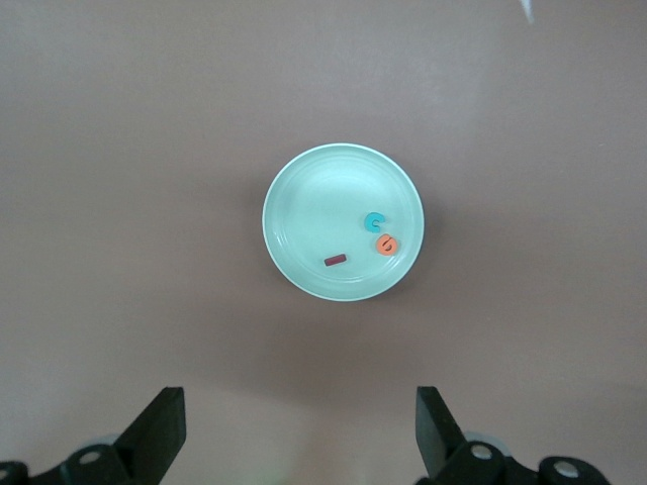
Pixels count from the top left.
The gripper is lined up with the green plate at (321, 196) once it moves 0.004 m to the right and 0.096 m up.
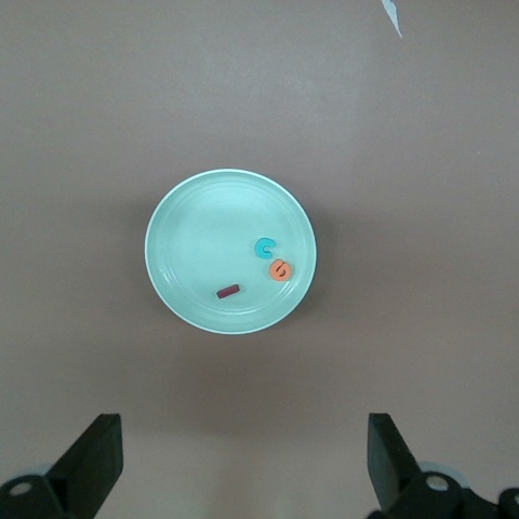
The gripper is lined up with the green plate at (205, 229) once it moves 0.069 m to the left and 0.074 m up.
